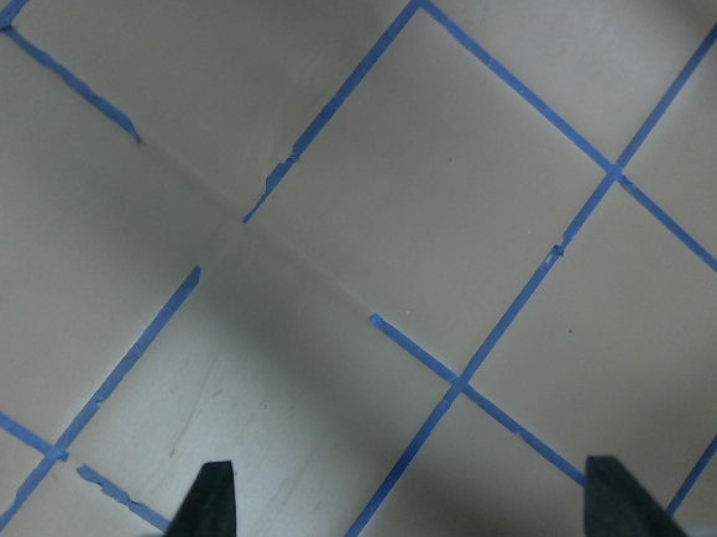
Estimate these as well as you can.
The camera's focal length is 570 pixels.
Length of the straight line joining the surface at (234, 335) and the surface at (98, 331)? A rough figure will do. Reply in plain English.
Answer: Looks like 11 cm.
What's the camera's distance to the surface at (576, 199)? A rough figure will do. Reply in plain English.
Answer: I'd estimate 53 cm.
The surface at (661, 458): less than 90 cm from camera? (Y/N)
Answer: Y.
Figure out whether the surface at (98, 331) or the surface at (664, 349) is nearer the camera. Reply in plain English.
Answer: Going with the surface at (98, 331).
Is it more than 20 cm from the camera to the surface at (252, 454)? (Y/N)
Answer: Y.
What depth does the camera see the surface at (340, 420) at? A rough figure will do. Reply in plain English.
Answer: It's about 49 cm away.
